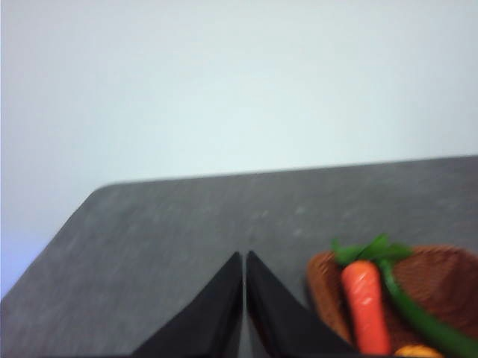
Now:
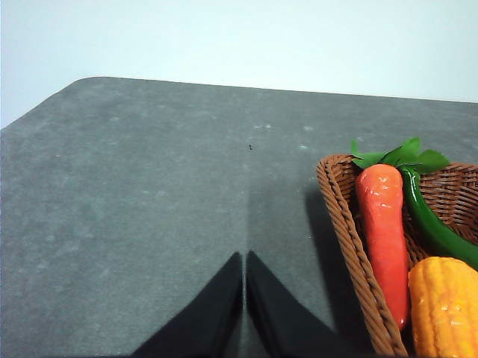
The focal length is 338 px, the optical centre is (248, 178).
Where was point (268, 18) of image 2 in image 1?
[253, 117]
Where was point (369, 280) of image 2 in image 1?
out of view
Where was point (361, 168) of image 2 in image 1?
[343, 265]
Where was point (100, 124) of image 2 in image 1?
[121, 235]
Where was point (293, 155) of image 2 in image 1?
[290, 242]
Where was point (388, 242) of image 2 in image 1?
[370, 334]
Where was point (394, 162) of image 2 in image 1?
[370, 255]
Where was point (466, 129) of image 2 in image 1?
[440, 190]
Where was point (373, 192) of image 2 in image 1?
[353, 290]
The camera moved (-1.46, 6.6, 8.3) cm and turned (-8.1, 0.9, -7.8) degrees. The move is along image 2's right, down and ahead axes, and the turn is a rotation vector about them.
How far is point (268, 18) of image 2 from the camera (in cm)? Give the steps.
Match in image 1: (253, 117)
Lens distortion: small
Corrected for the turn = (253, 117) rotated by (8.1, -0.9, 7.8) degrees = (260, 67)
Parallax in y = 67 - 18 = 49 px
Pixels from centre = 67 - 178 = -111 px
Depth = (focal length · move down - pixels from centre · move ahead) / parallax = (338 · 6.6 - (-111) · 8.3) / 49 = (2230.8 - (-921.3)) / 49 = 3152.1 / 49 = 64.3 cm
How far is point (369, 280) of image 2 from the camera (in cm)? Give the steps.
Match in image 1: out of view, so can't triangulate
Depth ≈ 20.1 cm
